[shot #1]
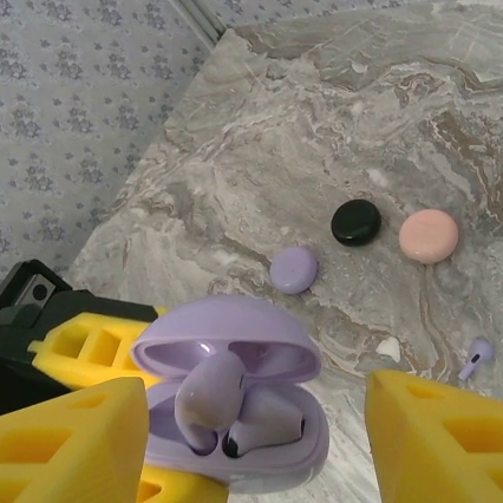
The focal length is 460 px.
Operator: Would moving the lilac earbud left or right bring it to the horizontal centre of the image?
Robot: left
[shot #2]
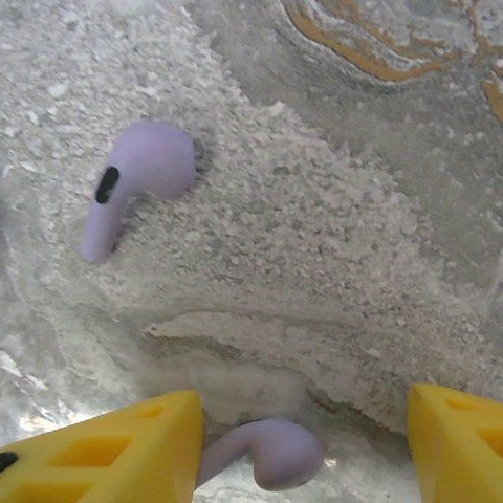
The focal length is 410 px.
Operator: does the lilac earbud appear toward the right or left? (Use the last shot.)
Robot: left
